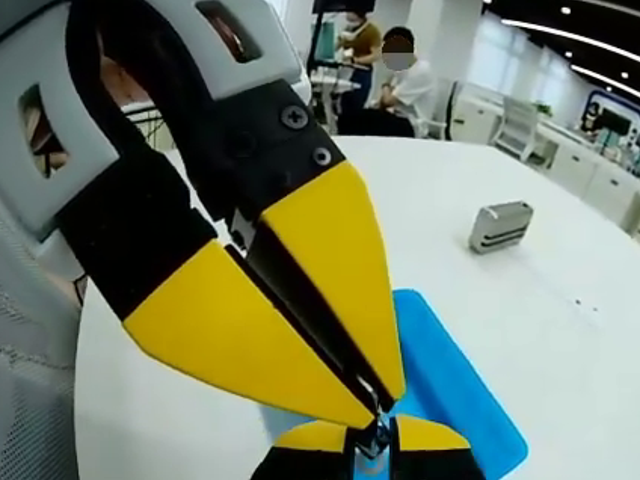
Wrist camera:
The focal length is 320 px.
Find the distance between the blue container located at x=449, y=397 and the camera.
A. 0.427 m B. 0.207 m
B.

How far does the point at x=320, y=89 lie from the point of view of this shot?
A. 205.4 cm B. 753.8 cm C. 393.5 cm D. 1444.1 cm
A.

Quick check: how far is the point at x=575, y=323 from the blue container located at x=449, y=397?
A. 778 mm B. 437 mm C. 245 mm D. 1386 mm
C.

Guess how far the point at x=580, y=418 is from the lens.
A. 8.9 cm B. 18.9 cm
B.

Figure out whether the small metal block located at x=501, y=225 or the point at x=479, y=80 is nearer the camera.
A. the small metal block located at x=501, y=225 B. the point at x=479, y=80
A.

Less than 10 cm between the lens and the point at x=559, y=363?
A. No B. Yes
A.

